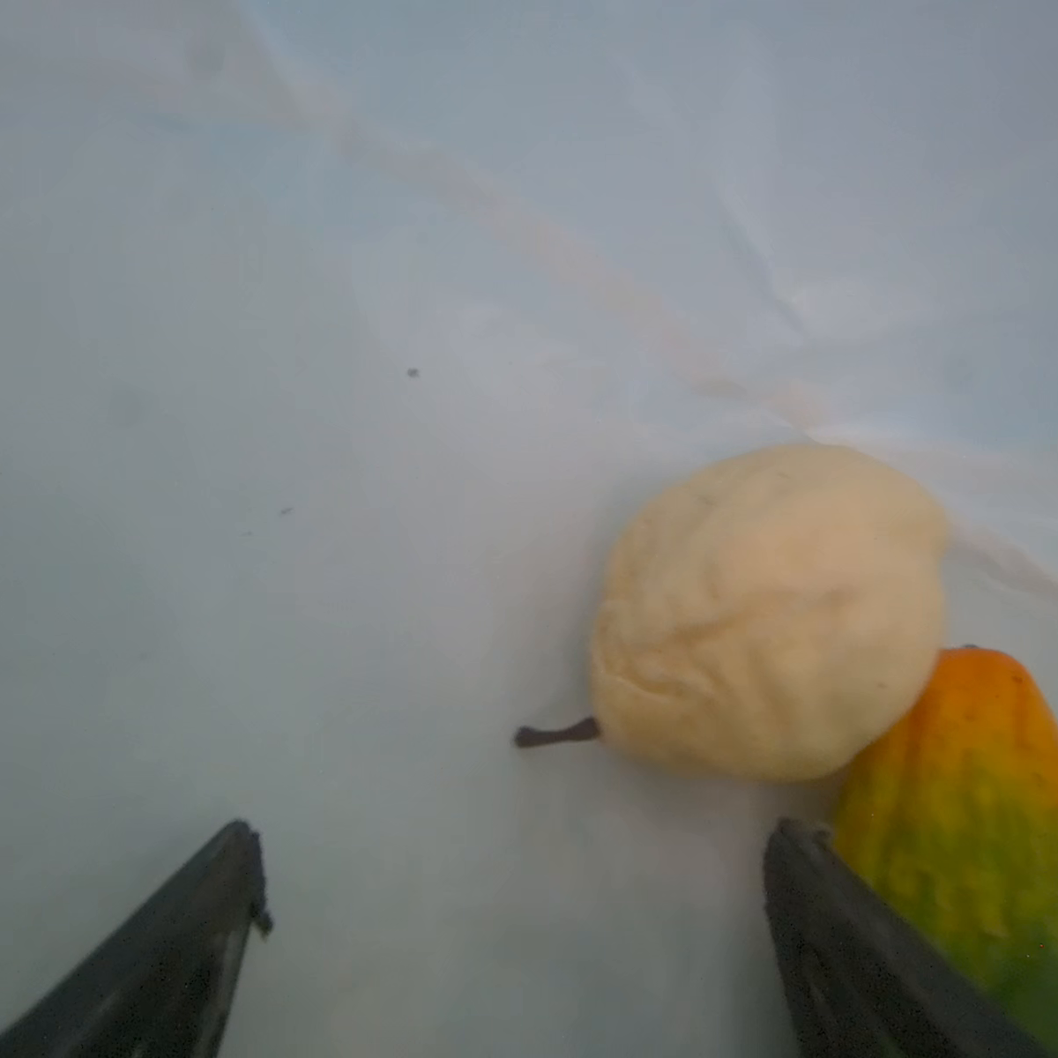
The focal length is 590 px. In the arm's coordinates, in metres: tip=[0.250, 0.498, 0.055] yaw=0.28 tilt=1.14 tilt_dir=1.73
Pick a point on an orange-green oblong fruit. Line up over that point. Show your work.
Orange-green oblong fruit: at (965, 825)
Spot straight below the gripper: (457, 882)
Offset right in the picture ~ 0.081 m
Offset up in the picture ~ 0.004 m
Picture right, in the arm's axes = (cos(yaw), sin(yaw)) = (cos(0.28), sin(0.28)) = (0.961, 0.276)
Picture up, in the arm's axes = (-sin(yaw), cos(yaw)) = (-0.276, 0.961)
Move = offset right * picture right + offset up * picture up = 0.081 * (0.961, 0.276) + 0.004 * (-0.276, 0.961) = (0.077, 0.026) m
New position = tip + move = (0.250, 0.498) + (0.077, 0.026) = (0.327, 0.524) m
Distance to move = sqrt(0.077**2 + 0.026**2) = 0.081 m
Lined up already (within 0.02 m)? 0.081 >= 0.02, so no
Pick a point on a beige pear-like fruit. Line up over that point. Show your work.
Beige pear-like fruit: at (767, 614)
Spot straight below the gripper: (457, 882)
Offset right in the picture ~ 0.044 m
Offset up in the picture ~ 0.034 m
Picture right, in the arm's axes = (cos(yaw), sin(yaw)) = (cos(0.28), sin(0.28)) = (0.961, 0.276)
Picture up, in the arm's axes = (-sin(yaw), cos(yaw)) = (-0.276, 0.961)
Move = offset right * picture right + offset up * picture up = 0.044 * (0.961, 0.276) + 0.034 * (-0.276, 0.961) = (0.033, 0.045) m
New position = tip + move = (0.250, 0.498) + (0.033, 0.045) = (0.283, 0.543) m
Distance to move = sqrt(0.033**2 + 0.045**2) = 0.056 m
Lined up already (within 0.02 m)? 0.056 >= 0.02, so no
